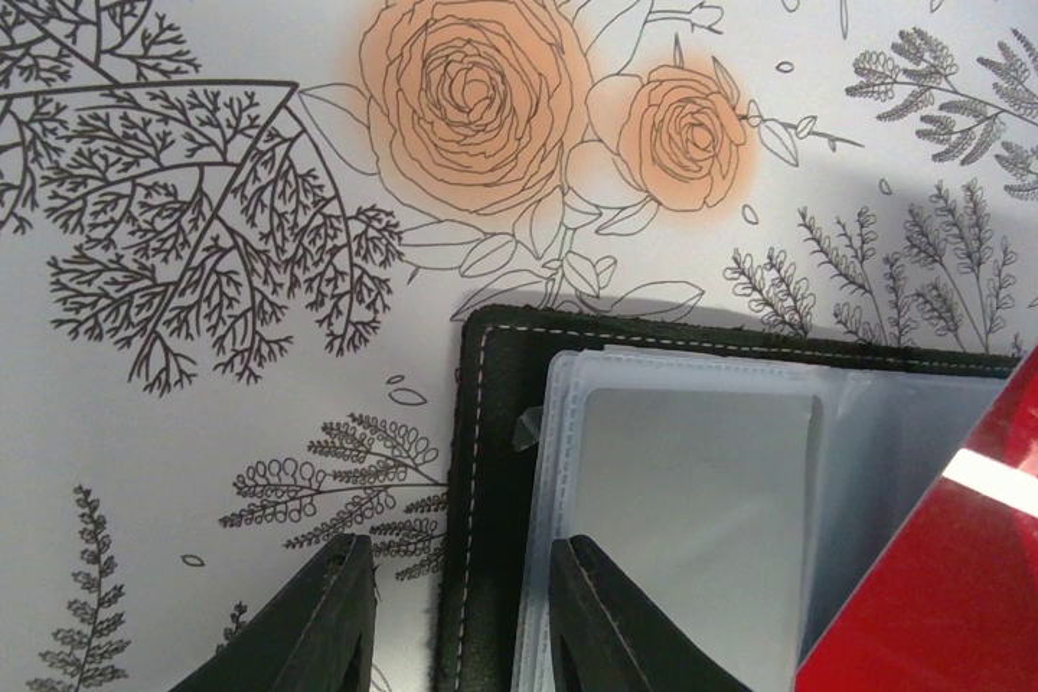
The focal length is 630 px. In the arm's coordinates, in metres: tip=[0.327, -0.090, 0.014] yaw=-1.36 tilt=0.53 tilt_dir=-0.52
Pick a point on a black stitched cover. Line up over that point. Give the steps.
Black stitched cover: at (493, 433)
Where the gripper would land: (447, 552)
Offset right in the image ≈ 0.008 m
Offset up in the image ≈ 0.020 m
Image right, in the arm's axes = (cos(yaw), sin(yaw)) = (cos(-1.36), sin(-1.36)) = (0.209, -0.978)
Image up, in the arm's axes = (-sin(yaw), cos(yaw)) = (0.978, 0.209)
Move = offset right × image right + offset up × image up = 0.008 × (0.209, -0.978) + 0.020 × (0.978, 0.209) = (0.021, -0.004) m
New position = tip + move = (0.327, -0.090) + (0.021, -0.004) = (0.348, -0.094) m
Distance to move = √(0.021² + (-0.004)²) = 0.021 m
Lined up already (within 0.02 m)? 0.021 ≥ 0.02, so no
